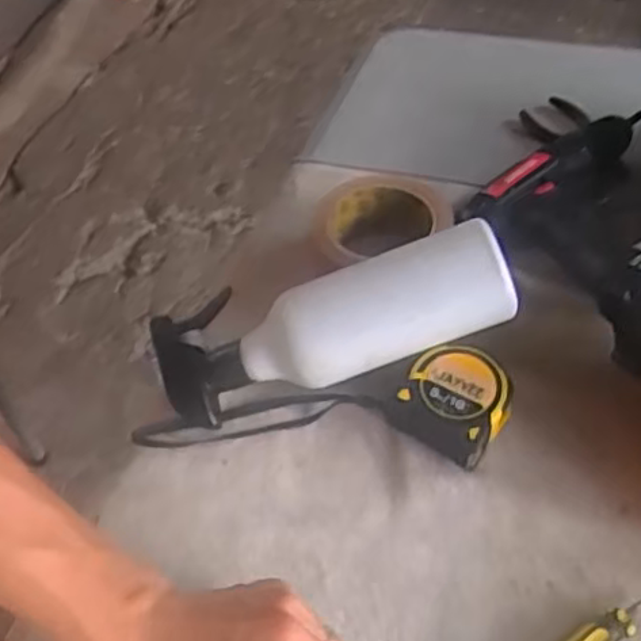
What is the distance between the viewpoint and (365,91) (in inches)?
30.96

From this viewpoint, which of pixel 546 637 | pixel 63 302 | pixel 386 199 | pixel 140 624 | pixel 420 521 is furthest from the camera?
pixel 63 302

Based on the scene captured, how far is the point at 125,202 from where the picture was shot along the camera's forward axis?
1982mm

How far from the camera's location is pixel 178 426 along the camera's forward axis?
545 millimetres

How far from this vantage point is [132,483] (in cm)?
51.8

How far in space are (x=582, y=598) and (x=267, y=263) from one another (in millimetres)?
347

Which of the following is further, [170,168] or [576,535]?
[170,168]

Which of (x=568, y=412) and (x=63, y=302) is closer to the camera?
(x=568, y=412)

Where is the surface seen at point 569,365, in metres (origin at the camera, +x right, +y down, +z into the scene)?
(0.170, 0.031, 0.554)

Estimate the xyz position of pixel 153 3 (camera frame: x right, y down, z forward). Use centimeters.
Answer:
(-55.2, -105.0, 269.1)

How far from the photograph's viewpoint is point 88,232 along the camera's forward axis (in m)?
1.906

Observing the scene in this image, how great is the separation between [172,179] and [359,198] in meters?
1.483

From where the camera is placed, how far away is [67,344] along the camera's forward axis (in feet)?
5.531

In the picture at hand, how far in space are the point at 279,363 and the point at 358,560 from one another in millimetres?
132

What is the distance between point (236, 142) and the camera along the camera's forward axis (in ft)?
6.793

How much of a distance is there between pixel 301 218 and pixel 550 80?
0.271 meters

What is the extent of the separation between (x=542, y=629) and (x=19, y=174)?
1.965 metres

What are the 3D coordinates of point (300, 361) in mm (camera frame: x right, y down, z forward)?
(-13, 26, 521)

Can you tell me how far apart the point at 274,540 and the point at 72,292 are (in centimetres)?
143.1

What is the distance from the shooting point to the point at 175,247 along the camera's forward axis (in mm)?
1889

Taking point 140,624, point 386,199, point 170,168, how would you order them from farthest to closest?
point 170,168 > point 386,199 > point 140,624

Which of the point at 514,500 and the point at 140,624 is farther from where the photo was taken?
the point at 514,500

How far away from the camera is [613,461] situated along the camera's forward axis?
1.646 feet
